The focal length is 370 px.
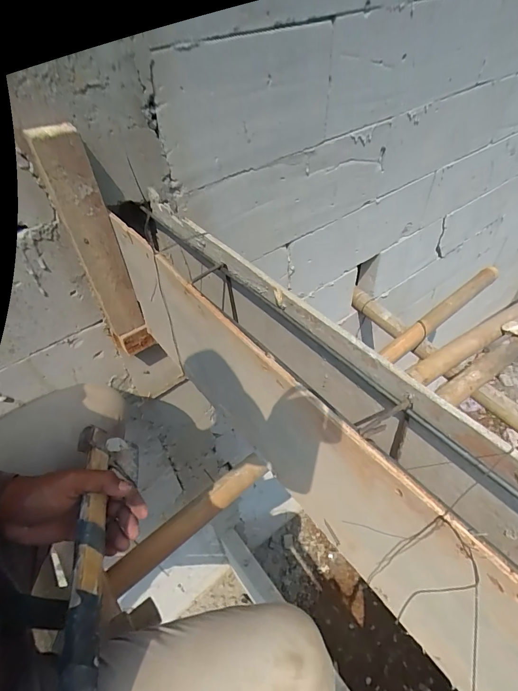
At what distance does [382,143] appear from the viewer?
91.9 cm

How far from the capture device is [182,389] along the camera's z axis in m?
0.967

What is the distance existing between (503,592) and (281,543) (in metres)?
2.530

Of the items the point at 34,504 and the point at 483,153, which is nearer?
the point at 34,504

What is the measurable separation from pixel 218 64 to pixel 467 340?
93.9 cm

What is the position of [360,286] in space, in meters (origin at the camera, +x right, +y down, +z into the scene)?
(0.379, -0.220, 1.384)

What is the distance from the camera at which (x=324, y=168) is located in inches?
34.11

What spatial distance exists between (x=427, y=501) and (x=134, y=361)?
2.225 ft

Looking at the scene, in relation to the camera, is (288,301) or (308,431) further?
(288,301)

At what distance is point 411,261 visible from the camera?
4.611 feet

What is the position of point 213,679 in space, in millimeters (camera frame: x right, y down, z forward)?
(-41, 300, 335)

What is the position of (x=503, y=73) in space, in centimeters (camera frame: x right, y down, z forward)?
(66.6, -74.0, 101.3)

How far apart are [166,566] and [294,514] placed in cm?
118.4

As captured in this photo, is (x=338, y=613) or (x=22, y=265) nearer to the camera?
(x=22, y=265)

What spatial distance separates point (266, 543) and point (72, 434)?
90.82 inches

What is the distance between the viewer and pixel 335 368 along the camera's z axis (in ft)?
1.346

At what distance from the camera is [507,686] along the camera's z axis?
285 mm

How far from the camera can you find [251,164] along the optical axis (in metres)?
0.732

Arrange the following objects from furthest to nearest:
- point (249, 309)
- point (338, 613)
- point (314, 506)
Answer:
point (338, 613), point (249, 309), point (314, 506)

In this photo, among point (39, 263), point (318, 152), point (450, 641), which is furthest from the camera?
point (318, 152)

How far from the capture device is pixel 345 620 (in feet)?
7.105

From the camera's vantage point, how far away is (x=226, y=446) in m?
1.325

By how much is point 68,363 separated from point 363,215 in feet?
2.802
